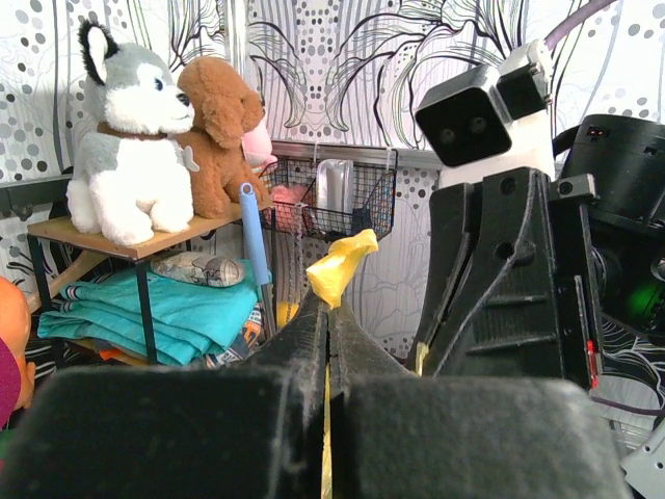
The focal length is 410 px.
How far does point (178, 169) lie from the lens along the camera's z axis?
521 mm

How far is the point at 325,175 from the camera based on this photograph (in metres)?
0.702

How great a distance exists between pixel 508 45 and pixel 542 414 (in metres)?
0.745

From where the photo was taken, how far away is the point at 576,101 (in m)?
0.620

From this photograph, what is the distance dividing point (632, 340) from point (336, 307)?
2.555 feet

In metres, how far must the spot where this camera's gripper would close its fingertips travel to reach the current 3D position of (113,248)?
0.413

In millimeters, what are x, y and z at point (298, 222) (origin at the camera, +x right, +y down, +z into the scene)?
(-59, -59, 716)

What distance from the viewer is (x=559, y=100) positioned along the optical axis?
2.066 ft

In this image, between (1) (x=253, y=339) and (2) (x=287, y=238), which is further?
(2) (x=287, y=238)

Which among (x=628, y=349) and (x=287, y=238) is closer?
(x=628, y=349)

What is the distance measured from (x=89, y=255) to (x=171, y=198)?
230 mm

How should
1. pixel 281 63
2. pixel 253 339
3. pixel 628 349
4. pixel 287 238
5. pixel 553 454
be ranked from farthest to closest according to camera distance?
pixel 287 238
pixel 281 63
pixel 628 349
pixel 253 339
pixel 553 454

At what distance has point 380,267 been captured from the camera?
87.7 cm

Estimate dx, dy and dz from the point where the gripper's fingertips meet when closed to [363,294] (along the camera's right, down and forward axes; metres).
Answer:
(0.072, 0.072, 0.769)

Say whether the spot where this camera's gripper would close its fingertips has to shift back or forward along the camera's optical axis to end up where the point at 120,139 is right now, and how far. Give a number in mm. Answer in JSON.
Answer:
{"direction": "forward", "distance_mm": 316}

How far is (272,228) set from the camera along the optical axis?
0.758 metres

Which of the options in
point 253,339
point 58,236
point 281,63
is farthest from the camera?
point 281,63

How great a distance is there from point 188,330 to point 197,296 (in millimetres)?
67

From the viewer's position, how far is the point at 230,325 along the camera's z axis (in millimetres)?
555

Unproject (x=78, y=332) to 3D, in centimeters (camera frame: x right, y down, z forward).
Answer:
(-34.5, 10.3, 54.4)

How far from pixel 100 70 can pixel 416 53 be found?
19.89 inches

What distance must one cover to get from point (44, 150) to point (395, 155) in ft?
1.863

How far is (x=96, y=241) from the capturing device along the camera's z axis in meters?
0.486

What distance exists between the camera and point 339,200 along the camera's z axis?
69.7 centimetres

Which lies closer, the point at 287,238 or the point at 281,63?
the point at 281,63

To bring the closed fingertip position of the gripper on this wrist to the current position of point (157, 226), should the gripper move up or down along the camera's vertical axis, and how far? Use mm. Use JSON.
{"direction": "up", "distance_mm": 54}

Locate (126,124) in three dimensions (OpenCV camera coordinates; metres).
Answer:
(-0.235, -0.150, 0.457)
